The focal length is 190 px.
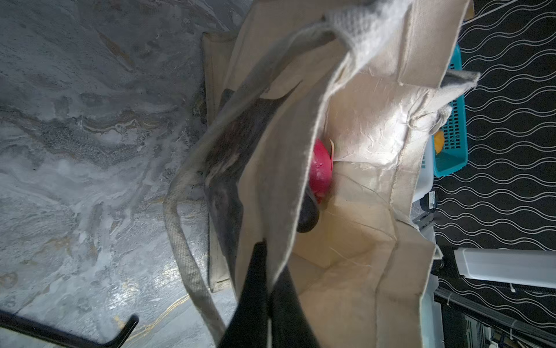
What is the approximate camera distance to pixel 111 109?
0.234 m

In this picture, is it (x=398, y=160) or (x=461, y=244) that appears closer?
(x=398, y=160)

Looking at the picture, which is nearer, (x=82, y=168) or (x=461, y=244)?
(x=82, y=168)

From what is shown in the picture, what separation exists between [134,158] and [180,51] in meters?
0.153

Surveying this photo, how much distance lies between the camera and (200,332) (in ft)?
0.927

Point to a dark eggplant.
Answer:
(306, 217)

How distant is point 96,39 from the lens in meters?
0.228

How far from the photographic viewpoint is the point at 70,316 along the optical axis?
21.2cm

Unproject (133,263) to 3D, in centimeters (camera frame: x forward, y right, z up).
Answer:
(24.2, -17.5, -11.6)

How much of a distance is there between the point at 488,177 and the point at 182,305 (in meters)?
0.848

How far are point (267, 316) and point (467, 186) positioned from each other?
0.841 metres

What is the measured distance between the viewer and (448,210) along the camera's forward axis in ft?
2.183

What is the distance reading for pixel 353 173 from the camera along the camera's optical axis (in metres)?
0.306

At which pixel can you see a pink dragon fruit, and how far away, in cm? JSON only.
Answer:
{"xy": [320, 172], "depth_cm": 28.7}

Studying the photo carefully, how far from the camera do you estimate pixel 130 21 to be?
0.246 metres

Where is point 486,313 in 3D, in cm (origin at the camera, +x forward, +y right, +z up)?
(61.0, 66.7, -43.9)

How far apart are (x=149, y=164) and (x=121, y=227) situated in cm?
7.8

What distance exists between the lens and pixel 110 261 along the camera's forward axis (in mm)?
230

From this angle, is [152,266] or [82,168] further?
[152,266]
